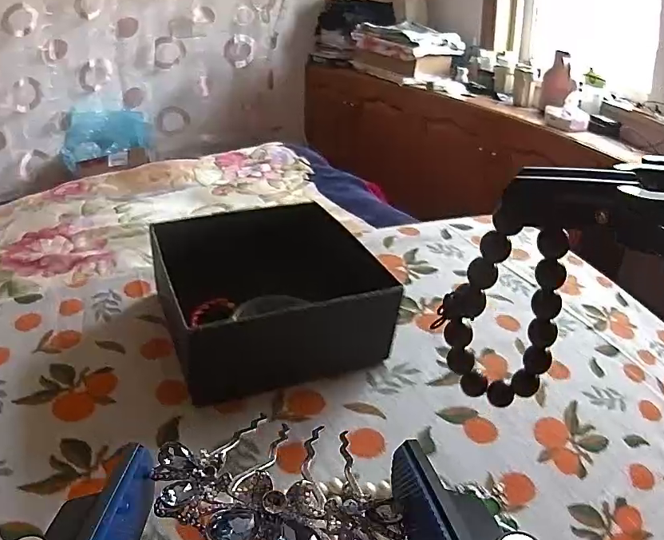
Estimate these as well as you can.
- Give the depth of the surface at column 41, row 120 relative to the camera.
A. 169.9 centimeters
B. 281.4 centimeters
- A
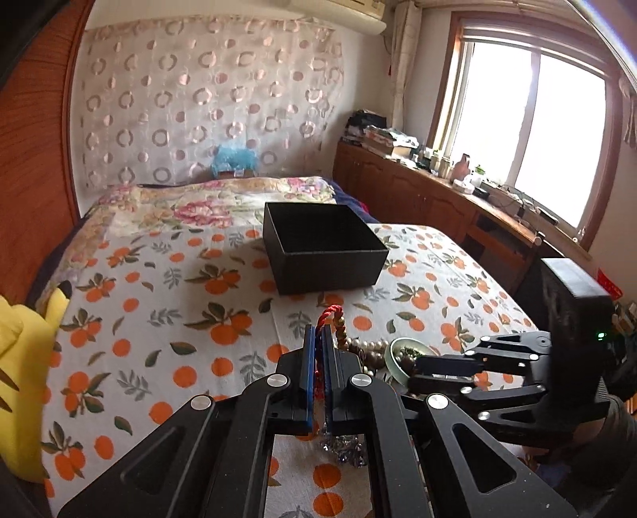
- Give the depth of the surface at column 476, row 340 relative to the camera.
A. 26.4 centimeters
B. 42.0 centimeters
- A
